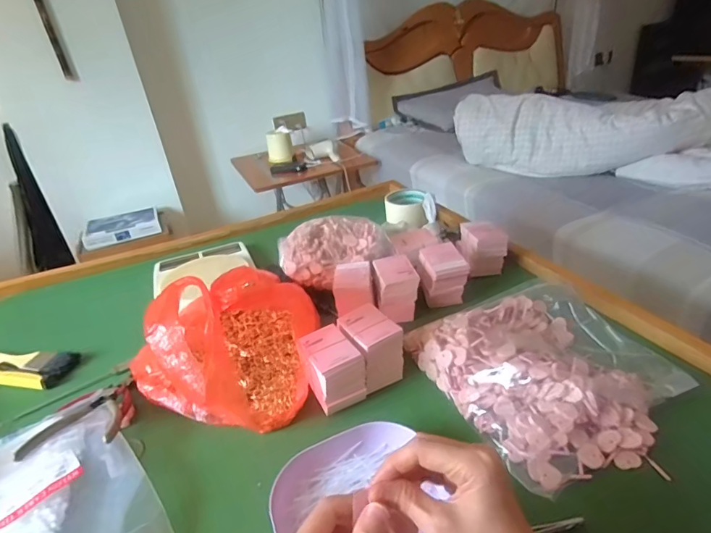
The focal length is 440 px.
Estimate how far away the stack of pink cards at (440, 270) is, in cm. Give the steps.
Opposite edges: (443, 242), (443, 307)
True span ≈ 9.2 cm
Span in pixels = 307 - 242 = 65 px
Depth = focal length · true span / span in pixels = 440 · 9.2 / 65 = 62.3 cm
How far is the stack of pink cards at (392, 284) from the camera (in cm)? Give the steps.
Opposite edges: (396, 254), (396, 323)
True span ≈ 9.5 cm
Span in pixels = 323 - 254 = 69 px
Depth = focal length · true span / span in pixels = 440 · 9.5 / 69 = 60.6 cm
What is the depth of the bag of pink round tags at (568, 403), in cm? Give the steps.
Opposite edges: (436, 320), (641, 465)
True span ≈ 26.9 cm
Span in pixels = √((641 - 436)² + (465 - 320)²) = 251 px
Depth = focal length · true span / span in pixels = 440 · 26.9 / 251 = 47.2 cm
